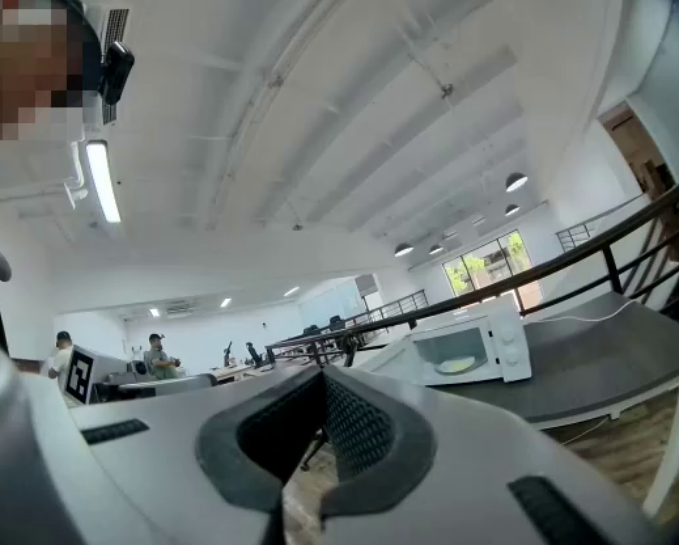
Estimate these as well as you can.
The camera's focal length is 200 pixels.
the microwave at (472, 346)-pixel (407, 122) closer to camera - the microwave at (472, 346)
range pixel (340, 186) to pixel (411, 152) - 1.72 m
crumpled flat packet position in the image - no crumpled flat packet in this image
